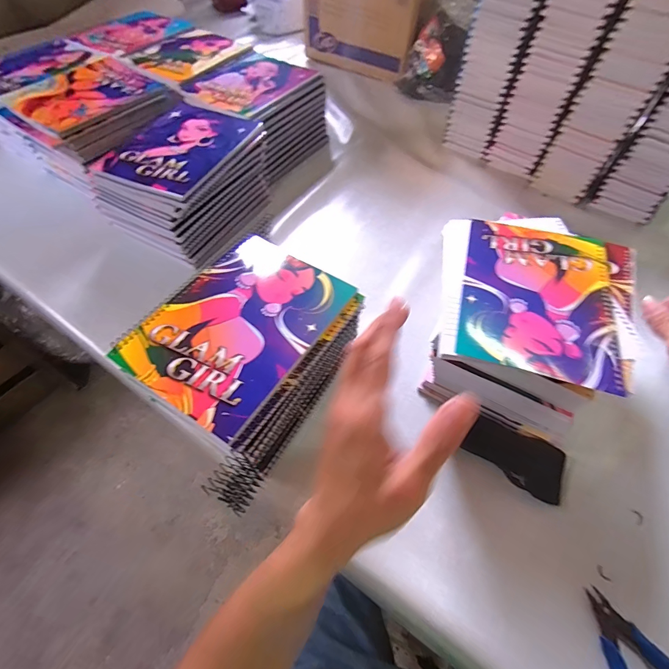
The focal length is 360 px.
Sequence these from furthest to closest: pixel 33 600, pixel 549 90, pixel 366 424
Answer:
pixel 33 600 > pixel 549 90 > pixel 366 424

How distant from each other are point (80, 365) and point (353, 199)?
1.121 m

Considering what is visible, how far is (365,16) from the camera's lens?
787 mm

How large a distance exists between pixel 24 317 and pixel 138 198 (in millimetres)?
852

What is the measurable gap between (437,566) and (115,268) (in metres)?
0.588

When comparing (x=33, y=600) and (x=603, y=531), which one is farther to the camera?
(x=33, y=600)

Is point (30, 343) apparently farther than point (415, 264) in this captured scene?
Yes

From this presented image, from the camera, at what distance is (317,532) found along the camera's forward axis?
0.700ft

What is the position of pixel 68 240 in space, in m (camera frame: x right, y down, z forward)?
(-0.388, -0.137, 0.528)

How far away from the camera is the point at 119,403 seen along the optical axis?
121.6 centimetres

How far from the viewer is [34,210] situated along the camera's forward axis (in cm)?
57.2

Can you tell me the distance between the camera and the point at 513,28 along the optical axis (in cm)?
55.3

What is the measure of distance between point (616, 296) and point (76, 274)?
68.4 cm

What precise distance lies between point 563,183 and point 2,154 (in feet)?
3.326

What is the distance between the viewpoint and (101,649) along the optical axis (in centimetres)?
88.1

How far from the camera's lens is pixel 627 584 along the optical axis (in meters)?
0.329

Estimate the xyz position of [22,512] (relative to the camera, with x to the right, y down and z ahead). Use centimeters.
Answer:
(-90.3, 51.6, 104.9)

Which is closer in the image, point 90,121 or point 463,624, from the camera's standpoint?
point 463,624

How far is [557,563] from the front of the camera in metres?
0.339

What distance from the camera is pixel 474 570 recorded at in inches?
13.17

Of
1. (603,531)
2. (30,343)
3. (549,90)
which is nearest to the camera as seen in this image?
(603,531)

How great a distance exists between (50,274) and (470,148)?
74.9 cm

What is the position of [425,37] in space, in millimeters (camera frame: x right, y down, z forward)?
(191, -621, 757)
